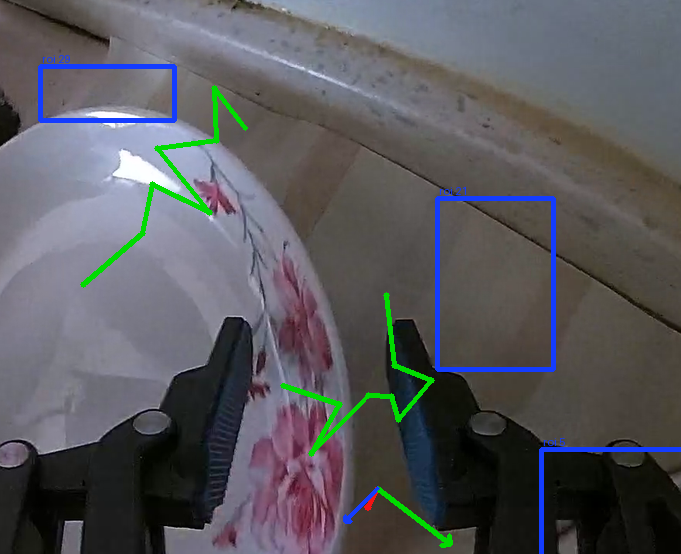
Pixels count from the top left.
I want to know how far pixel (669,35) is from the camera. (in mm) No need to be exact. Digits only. 54
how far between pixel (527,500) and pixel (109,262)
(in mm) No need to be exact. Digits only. 153
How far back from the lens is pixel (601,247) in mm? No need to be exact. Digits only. 113
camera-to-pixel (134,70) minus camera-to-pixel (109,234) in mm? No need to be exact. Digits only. 25
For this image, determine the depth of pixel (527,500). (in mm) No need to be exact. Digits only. 64
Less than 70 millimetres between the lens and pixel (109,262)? No
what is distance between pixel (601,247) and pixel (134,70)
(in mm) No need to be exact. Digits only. 196
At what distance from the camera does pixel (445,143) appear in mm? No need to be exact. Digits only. 119
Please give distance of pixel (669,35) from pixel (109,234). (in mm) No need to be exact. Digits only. 174
